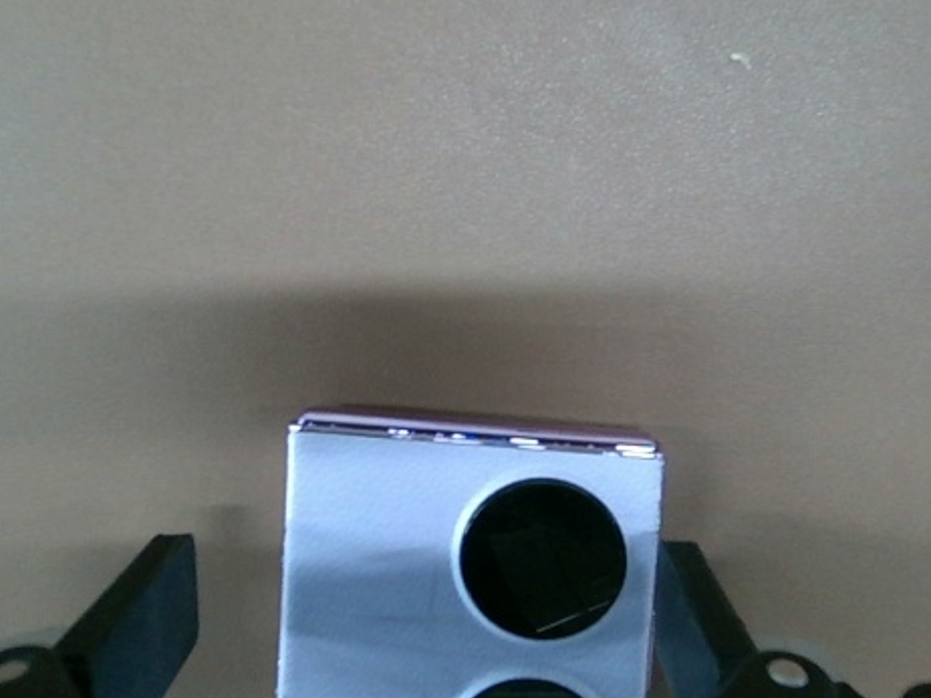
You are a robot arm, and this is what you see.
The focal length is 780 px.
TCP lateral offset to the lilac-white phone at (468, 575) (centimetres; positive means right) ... +0.9
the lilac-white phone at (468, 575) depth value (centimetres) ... 15.0
